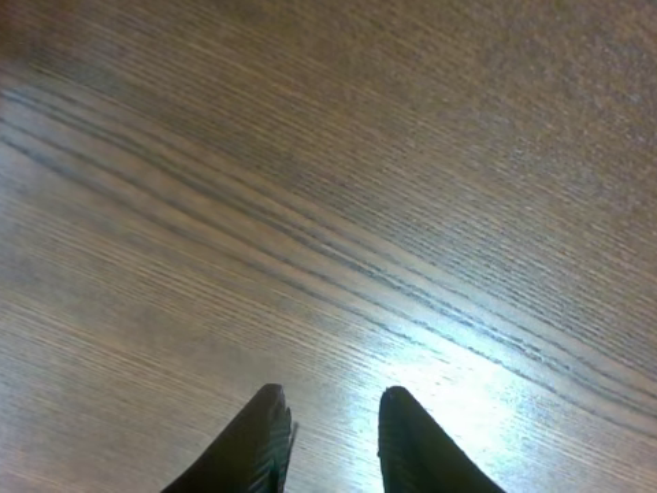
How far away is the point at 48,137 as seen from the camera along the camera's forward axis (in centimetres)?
17.0

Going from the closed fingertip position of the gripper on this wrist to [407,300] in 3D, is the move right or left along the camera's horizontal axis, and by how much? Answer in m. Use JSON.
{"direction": "right", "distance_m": 0.033}

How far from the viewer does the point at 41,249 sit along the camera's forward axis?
0.615 feet

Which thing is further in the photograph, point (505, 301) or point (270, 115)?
point (505, 301)

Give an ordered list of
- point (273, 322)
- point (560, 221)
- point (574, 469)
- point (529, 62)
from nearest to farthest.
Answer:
1. point (529, 62)
2. point (560, 221)
3. point (273, 322)
4. point (574, 469)

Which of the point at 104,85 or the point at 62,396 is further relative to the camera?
the point at 62,396

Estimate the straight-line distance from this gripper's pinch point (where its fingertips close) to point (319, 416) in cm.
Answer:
13.0

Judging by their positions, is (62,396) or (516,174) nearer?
(516,174)

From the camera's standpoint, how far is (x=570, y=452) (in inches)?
8.64

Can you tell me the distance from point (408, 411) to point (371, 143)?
0.112 m

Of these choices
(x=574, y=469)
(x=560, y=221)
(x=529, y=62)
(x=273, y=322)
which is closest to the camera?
(x=529, y=62)

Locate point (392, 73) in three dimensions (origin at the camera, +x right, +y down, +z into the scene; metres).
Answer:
(0.023, -0.062, 0.158)

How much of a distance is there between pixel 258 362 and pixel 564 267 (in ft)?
0.458

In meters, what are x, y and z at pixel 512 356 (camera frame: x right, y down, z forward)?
(0.083, 0.050, 0.200)

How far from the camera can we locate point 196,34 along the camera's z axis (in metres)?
0.155

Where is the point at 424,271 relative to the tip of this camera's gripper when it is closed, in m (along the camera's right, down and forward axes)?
(0.040, -0.024, 0.091)

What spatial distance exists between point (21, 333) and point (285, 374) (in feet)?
0.403

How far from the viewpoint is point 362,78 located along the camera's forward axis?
159 mm

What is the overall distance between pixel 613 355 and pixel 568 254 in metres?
0.058

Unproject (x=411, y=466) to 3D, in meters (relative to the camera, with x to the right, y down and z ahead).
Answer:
(0.012, 0.032, 0.064)

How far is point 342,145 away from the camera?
168 mm

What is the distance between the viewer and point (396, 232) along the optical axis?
180 mm

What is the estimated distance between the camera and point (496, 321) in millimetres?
193

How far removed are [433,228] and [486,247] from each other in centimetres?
2.4

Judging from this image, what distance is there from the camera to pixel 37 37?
15.7cm

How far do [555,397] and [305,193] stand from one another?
15.1 centimetres

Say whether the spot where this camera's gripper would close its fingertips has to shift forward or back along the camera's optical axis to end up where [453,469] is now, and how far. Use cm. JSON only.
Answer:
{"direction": "back", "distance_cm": 3.6}
